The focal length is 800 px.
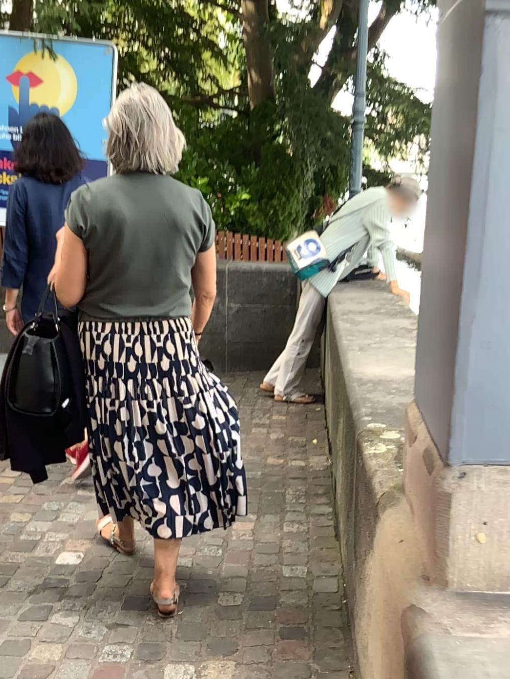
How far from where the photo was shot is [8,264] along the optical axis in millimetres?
3659

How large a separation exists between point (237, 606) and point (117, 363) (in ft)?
3.02

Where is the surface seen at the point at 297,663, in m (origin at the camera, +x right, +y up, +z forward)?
(0.13, -0.95, 2.31)

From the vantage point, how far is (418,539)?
1.44 m

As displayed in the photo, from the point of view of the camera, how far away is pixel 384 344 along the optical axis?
3449 millimetres

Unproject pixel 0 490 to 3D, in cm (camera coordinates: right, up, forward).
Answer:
(-115, -69, 360)

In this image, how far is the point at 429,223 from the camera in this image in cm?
162

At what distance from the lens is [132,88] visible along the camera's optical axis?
2447mm

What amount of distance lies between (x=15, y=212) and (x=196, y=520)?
176cm

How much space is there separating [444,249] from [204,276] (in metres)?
1.25

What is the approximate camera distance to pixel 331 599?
8.79 feet

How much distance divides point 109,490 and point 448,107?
1636 mm

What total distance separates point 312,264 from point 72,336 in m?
2.65

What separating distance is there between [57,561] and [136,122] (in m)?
1.61

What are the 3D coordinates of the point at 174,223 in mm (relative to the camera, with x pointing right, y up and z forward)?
(-248, 353, 2468)

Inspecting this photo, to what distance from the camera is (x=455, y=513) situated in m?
1.37

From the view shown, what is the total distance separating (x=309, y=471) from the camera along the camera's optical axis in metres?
3.95

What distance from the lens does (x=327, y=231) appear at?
16.2 ft
